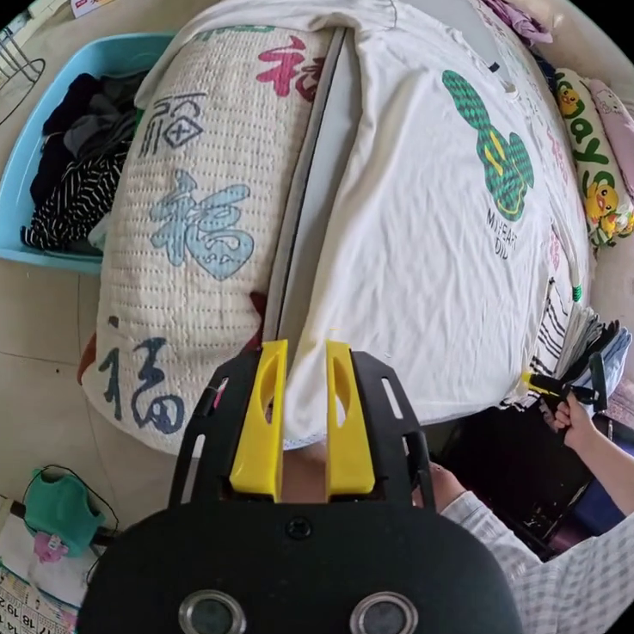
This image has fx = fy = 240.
**From the camera's point of view, is pixel <200, 223> more than 20cm away? (yes/no)**
No.

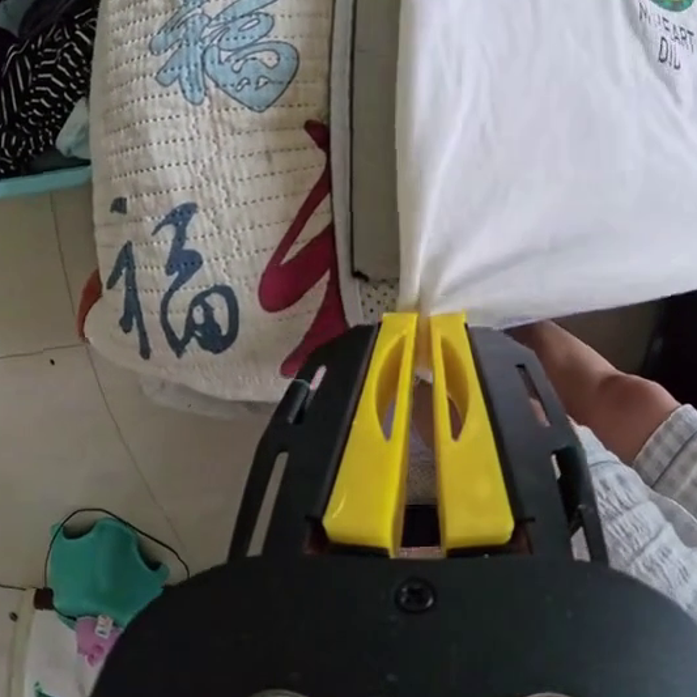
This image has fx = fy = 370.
**From the camera's point of view, is pixel <389, 145> more than 8cm away? (yes/no)**
Yes.

